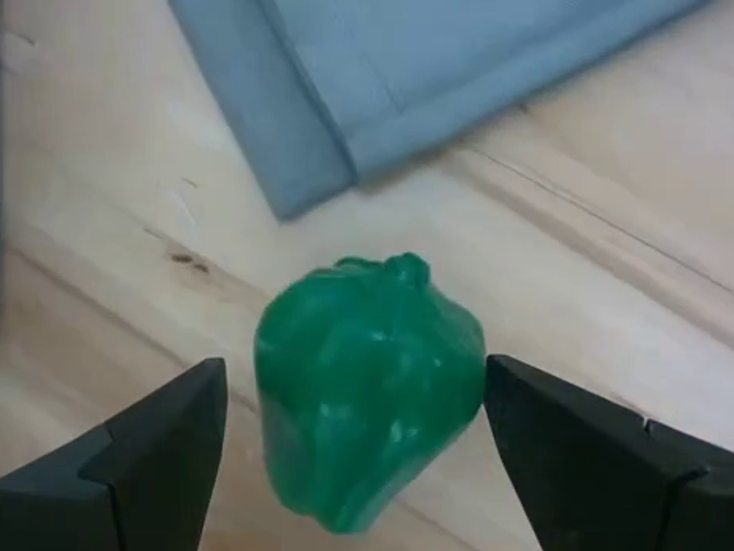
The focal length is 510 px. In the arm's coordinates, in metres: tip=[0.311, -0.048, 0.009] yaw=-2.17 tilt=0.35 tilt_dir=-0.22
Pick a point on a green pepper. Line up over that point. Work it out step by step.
Green pepper: at (368, 409)
Spot straight below the gripper: (357, 372)
Gap right in the image: about 0.003 m
Gap up in the image: about -0.002 m
Image right, in the arm's axes = (cos(yaw), sin(yaw)) = (cos(-2.17), sin(-2.17)) = (-0.564, -0.826)
Image up, in the arm's axes = (-sin(yaw), cos(yaw)) = (0.826, -0.564)
Move = gap right * image right + gap up * image up = 0.003 * (-0.564, -0.826) + (-0.002) * (0.826, -0.564) = (-0.003, -0.001) m
Target = tip + move = (0.311, -0.048) + (-0.003, -0.001) = (0.308, -0.049) m
Distance to move = sqrt((-0.003)^2 + (-0.001)^2) = 0.003 m
Lined up already (within 0.02 m)? 0.003 < 0.02, so yes
